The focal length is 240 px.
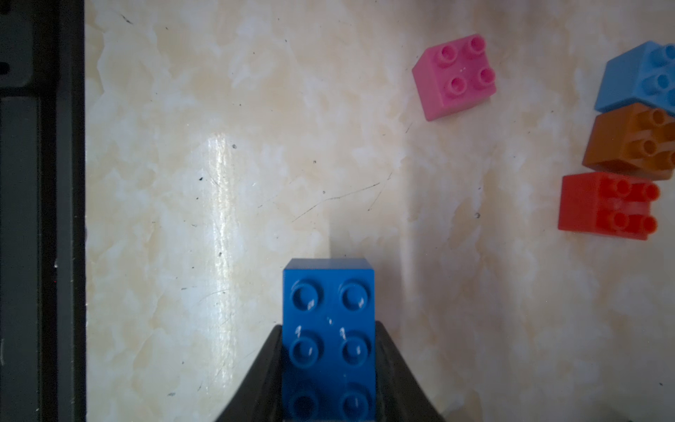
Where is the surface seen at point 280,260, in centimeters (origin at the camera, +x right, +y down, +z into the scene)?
(-2.9, 2.9, 13.6)

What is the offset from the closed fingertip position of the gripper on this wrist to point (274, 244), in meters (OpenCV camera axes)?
(-0.033, -0.030, 0.041)

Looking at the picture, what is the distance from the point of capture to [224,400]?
132mm

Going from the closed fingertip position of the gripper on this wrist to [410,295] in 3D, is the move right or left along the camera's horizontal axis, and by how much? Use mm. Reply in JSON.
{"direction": "right", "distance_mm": 46}

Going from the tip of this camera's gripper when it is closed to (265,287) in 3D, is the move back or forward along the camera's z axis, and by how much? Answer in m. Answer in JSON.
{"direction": "forward", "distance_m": 0.040}

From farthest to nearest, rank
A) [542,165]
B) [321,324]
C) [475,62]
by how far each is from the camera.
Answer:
[542,165] > [475,62] > [321,324]

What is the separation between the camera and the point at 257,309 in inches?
5.30

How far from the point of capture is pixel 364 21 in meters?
0.144

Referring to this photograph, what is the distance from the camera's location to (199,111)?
137 millimetres

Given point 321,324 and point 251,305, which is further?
point 251,305

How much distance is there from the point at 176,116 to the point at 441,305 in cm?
18.6

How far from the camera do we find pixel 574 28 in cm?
15.2

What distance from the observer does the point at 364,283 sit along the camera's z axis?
0.083m

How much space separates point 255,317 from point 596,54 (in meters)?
0.262

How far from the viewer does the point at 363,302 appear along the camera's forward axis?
8.1 cm

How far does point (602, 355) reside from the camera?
0.145m

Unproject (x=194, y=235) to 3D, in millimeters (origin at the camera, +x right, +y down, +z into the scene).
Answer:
(-77, 16, 134)

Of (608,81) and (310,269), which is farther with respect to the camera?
(608,81)

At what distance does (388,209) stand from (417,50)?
0.093m

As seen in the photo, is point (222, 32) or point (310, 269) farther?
point (222, 32)

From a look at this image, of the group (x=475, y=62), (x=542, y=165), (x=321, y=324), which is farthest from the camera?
(x=542, y=165)

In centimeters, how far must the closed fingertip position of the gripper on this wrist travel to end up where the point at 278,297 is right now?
5.0

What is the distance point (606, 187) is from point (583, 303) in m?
0.068

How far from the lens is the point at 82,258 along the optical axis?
131 millimetres

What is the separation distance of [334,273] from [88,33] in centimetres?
18.9

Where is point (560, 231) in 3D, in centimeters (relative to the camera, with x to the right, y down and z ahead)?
(14.3, 1.5, 14.6)

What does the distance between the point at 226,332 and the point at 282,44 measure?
0.523 feet
